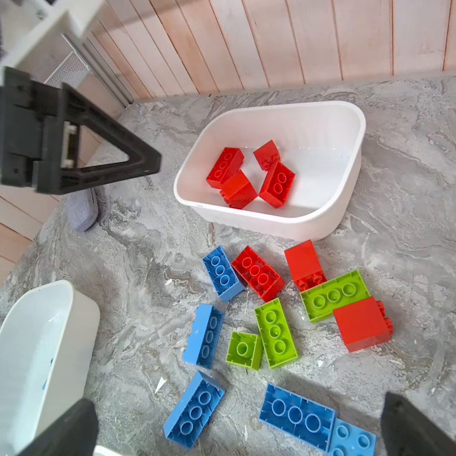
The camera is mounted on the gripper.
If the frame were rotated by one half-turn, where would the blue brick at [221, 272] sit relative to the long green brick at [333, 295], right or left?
right
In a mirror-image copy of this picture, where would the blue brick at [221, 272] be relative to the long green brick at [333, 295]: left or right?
right
